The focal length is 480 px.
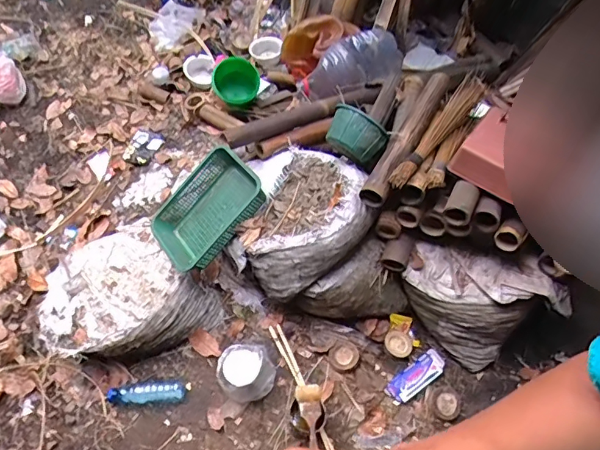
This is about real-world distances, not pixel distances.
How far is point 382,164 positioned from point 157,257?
0.74m

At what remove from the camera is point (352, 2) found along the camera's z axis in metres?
1.93

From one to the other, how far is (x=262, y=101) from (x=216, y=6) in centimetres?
59.4

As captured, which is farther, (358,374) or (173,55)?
(173,55)

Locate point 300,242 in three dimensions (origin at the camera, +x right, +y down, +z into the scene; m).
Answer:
(0.002, 0.048, 1.285)

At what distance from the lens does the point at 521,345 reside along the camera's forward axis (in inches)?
57.99

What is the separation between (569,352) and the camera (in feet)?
4.86

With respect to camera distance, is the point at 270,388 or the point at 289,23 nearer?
the point at 270,388

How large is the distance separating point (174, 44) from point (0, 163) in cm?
80.1

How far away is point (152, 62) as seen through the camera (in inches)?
77.42

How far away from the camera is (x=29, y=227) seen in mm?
1669

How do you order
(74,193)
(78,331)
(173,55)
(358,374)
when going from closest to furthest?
(78,331) < (358,374) < (74,193) < (173,55)

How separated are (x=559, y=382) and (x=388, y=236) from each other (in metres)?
1.05

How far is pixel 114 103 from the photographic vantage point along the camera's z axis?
1.87m

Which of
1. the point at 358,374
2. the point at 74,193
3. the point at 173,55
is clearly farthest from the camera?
the point at 173,55

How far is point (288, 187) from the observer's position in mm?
1452

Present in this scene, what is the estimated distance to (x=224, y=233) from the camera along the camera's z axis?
140.9cm

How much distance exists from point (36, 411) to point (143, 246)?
562 millimetres

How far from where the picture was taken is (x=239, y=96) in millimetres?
1878

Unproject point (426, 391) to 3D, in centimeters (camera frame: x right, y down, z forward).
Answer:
(38.3, 50.3, 146.4)

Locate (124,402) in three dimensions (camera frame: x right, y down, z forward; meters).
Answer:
(-0.514, 0.518, 1.413)

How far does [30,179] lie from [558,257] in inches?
91.02

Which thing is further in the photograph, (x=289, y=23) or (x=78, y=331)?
(x=289, y=23)
